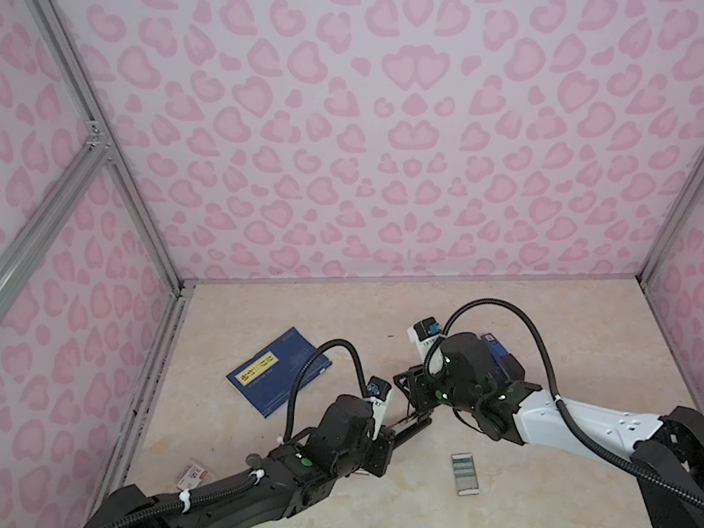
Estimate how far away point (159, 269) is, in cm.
119.0
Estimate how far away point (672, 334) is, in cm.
118.5
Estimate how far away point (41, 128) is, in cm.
80.1
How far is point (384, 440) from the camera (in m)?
0.764
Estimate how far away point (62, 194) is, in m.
0.813
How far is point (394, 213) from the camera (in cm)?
111.5
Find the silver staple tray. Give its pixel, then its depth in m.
(464, 469), 0.915 m
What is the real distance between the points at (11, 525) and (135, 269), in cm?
55.5
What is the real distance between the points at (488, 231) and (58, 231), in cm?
85.2
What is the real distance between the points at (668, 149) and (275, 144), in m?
0.798
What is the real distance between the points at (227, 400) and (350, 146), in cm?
57.5
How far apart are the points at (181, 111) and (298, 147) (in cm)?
22.3
